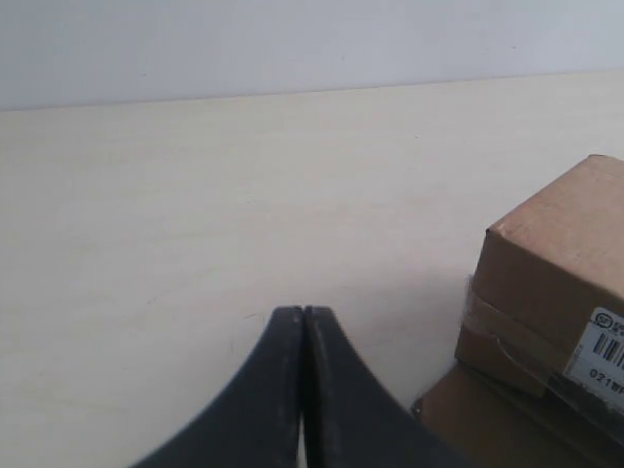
point (141, 425) depth from viewpoint (mm):
295
point (347, 115)–point (497, 175) distance (mm):
196
camera-nearest of point (10, 377) and point (253, 217):
point (10, 377)
line length point (253, 217) to point (10, 377) (mm):
215
point (408, 108)–point (141, 425) distance (mm):
494
